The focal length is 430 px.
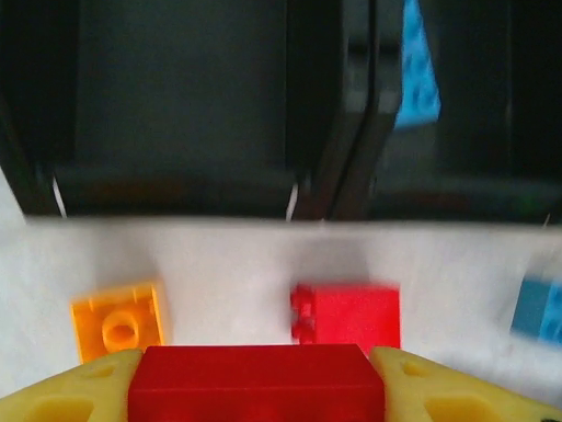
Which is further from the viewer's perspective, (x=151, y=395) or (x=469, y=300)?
(x=469, y=300)

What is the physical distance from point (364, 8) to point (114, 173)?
0.103 m

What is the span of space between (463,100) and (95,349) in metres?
0.212

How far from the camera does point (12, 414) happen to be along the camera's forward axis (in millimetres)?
62

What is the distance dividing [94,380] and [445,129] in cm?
20.8

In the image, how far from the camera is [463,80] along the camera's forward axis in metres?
0.232

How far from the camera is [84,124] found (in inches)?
7.60

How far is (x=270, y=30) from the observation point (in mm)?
212

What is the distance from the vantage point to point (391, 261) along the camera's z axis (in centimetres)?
22.3

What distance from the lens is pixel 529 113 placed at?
0.230 m

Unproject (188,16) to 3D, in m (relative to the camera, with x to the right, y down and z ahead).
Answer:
(-0.044, -0.093, 0.204)

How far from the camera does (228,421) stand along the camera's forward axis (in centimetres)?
6.7

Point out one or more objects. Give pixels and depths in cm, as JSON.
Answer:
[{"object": "red brick", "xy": [257, 414], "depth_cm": 6.7}, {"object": "orange brick", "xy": [118, 324], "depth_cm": 16.0}]

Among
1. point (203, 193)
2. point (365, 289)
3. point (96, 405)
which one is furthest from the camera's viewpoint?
point (365, 289)

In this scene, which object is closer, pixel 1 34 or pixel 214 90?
pixel 1 34

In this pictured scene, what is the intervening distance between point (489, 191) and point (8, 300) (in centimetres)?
21.8

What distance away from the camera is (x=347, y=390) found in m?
0.071

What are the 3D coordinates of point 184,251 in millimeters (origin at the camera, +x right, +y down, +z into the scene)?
(-46, 19, 203)
